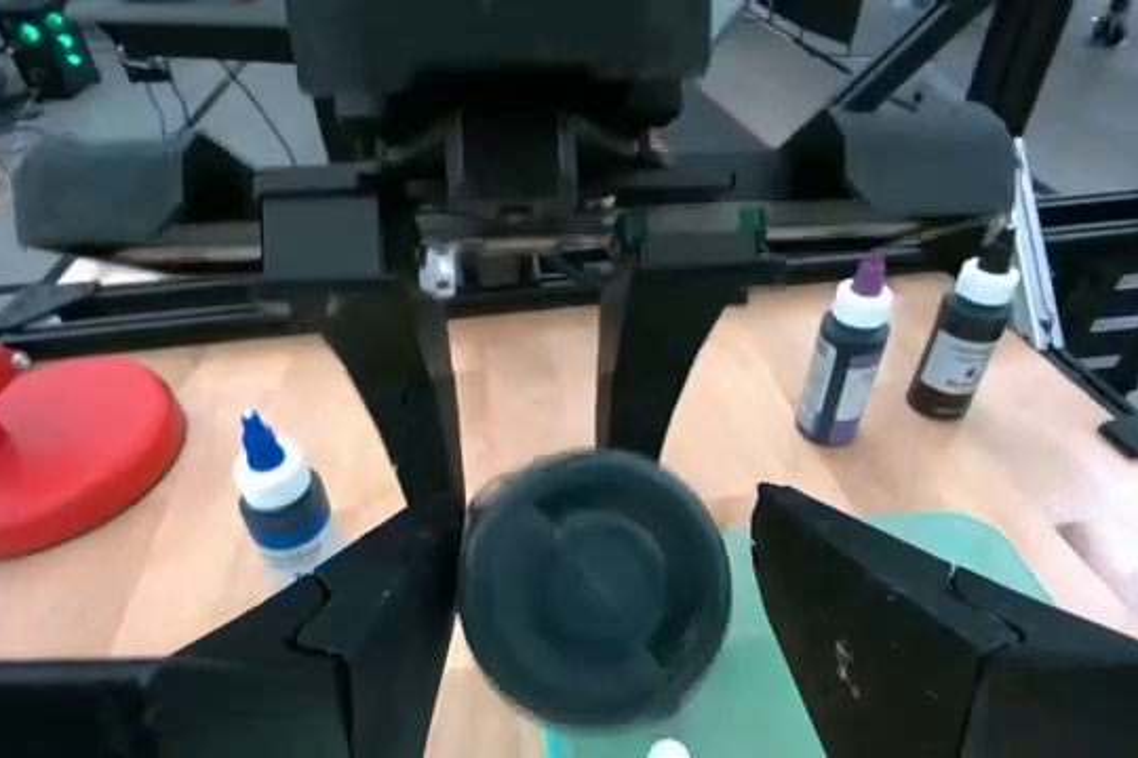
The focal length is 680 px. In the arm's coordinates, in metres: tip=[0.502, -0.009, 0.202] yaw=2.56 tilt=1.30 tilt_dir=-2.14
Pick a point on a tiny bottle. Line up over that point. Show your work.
Tiny bottle: at (854, 327)
Spot straight below the gripper: below the picture
Error right in the picture ≈ 0.156 m
Error up in the picture ≈ 0.240 m
Picture right, in the arm's axes = (cos(yaw), sin(yaw)) = (cos(2.56), sin(2.56)) = (-0.836, 0.549)
Picture up, in the arm's axes = (-sin(yaw), cos(yaw)) = (-0.549, -0.836)
Move = error right × picture right + error up × picture up = 0.156 × (-0.836, 0.549) + 0.240 × (-0.549, -0.836) = (-0.262, -0.115) m
Target = tip + move = (0.502, -0.009) + (-0.262, -0.115) = (0.240, -0.124) m
Length of the move = √((-0.262)² + (-0.115)²) = 0.286 m
Lined up already (within 0.02 m)? 0.286 ≥ 0.02, so no
